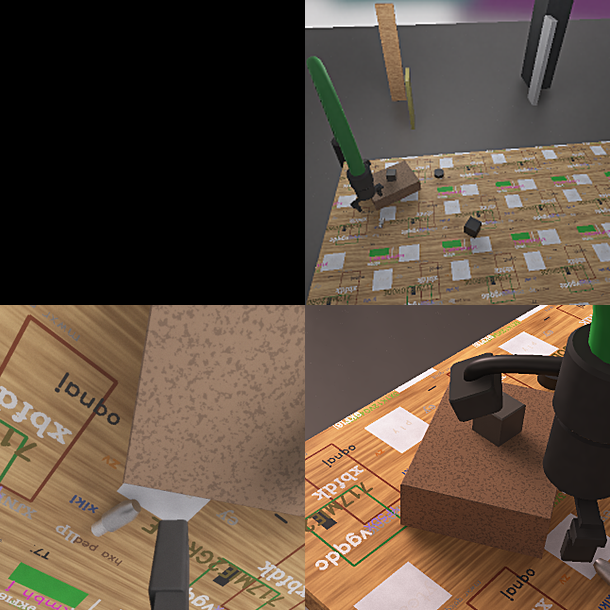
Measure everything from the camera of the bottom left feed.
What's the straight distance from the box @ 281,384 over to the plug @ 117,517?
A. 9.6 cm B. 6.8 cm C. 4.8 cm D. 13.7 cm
D. 13.7 cm
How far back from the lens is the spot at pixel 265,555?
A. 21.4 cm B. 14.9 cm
A. 21.4 cm
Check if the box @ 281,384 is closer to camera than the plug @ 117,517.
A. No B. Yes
B. Yes
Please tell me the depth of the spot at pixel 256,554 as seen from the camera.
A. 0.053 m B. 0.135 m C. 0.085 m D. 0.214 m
D. 0.214 m
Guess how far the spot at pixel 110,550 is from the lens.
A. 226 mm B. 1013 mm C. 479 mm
A. 226 mm
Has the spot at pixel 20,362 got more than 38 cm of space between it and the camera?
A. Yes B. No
B. No
